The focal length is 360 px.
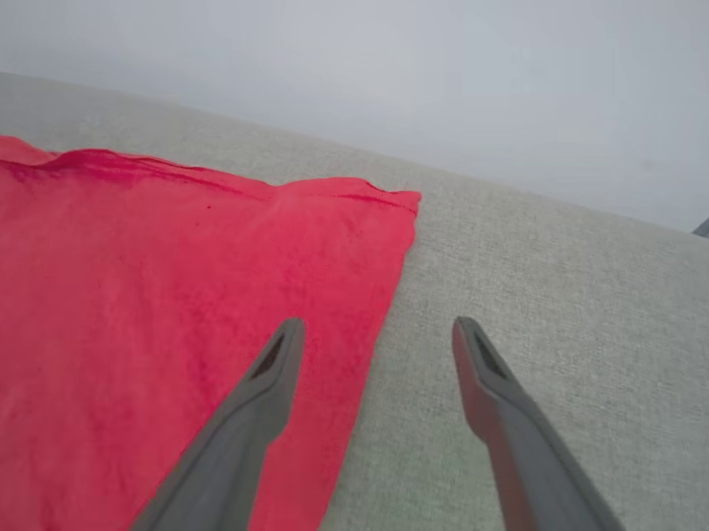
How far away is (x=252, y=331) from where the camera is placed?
0.651ft

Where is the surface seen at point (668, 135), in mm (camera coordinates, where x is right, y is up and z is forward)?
(320, 133, 353)

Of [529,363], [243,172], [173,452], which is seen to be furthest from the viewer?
[243,172]

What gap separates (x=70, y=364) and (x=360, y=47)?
36.2 cm

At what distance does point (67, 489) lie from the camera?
6.23 inches

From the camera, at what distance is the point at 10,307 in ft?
0.70

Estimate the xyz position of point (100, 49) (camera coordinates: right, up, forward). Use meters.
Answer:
(-0.321, 0.272, 0.456)

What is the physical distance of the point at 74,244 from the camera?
0.23m

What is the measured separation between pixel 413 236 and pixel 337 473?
154 mm

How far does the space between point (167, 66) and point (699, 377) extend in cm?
59.6

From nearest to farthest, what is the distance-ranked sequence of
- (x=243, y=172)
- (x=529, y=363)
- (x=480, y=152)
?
(x=529, y=363)
(x=243, y=172)
(x=480, y=152)

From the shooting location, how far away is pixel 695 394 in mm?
209

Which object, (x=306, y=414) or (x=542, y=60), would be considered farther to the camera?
(x=542, y=60)

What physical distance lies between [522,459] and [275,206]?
0.23 meters

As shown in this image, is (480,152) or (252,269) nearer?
(252,269)

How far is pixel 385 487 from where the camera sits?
175mm

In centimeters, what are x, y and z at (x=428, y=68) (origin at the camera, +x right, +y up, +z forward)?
(7.5, 20.1, 36.9)

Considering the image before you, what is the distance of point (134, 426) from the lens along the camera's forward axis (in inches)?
6.82

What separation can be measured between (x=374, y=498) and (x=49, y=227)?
10.06 inches

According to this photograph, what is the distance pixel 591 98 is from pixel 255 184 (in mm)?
332

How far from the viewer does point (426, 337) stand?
21.8cm

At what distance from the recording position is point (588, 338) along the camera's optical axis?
225 millimetres

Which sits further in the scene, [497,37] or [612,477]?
[497,37]
